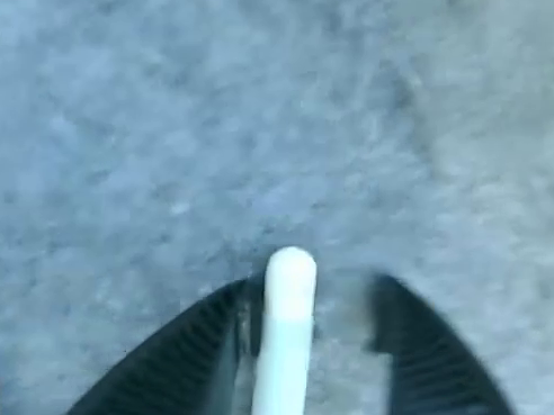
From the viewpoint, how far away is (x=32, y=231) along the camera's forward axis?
0.360 feet

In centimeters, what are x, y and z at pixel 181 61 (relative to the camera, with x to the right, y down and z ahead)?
(-1.9, -2.9, 10.1)

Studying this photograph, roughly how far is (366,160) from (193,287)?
4.7 centimetres

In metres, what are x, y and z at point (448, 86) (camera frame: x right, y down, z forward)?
(0.035, -0.025, 0.102)

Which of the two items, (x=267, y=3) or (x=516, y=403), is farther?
(x=516, y=403)

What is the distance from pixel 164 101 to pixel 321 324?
2.32 inches

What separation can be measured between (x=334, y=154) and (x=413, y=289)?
0.035m

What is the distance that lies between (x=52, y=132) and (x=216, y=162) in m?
0.033

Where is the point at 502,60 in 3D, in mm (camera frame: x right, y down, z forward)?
(46, -30, 101)

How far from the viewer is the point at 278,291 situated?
0.368 ft

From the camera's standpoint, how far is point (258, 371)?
11.5cm

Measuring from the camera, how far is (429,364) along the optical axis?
0.093 metres

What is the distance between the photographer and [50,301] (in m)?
0.113

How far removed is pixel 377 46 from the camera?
10.1 cm

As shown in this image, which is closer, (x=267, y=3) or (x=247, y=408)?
(x=267, y=3)

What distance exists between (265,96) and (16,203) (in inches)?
2.21

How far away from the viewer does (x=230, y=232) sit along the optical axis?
4.32 inches

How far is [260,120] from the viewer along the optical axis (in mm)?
104

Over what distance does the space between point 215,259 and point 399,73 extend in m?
0.055

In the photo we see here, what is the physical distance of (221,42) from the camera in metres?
0.101
